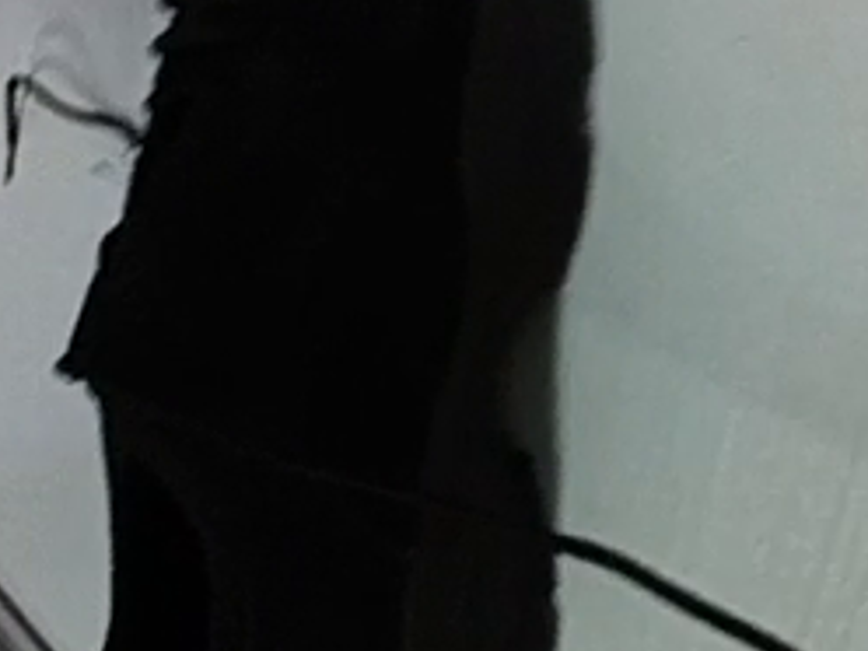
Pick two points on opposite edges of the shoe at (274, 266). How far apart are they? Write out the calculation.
True span: about 11.0 cm
Endpoints: (99, 255), (557, 286)
Span in pixels = sqrt((557 - 99)^2 + (286 - 255)^2) = 459 px
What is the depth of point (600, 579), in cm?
30.2
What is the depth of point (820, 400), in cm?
25.5
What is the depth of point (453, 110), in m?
0.261
